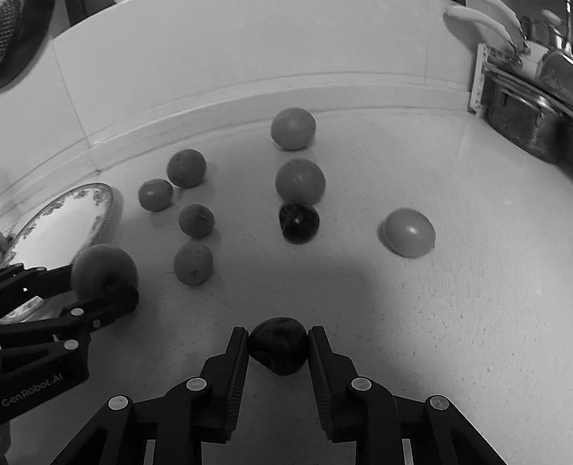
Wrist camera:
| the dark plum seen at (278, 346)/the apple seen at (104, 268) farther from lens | apple |
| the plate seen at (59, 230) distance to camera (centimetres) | 23.6 |
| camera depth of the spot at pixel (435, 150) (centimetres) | 28.9 |
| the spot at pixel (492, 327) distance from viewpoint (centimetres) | 12.6 |
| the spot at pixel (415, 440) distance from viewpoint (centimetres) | 5.5 |
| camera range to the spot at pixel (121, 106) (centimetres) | 30.2 |
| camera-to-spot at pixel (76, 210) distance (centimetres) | 25.8 |
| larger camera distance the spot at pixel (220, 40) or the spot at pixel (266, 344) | spot at pixel (220, 40) |
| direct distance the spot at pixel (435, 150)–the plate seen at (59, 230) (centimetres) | 47.8 |
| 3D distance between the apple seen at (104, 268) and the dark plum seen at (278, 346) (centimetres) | 11.8 |
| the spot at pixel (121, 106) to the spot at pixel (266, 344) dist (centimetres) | 38.4 |
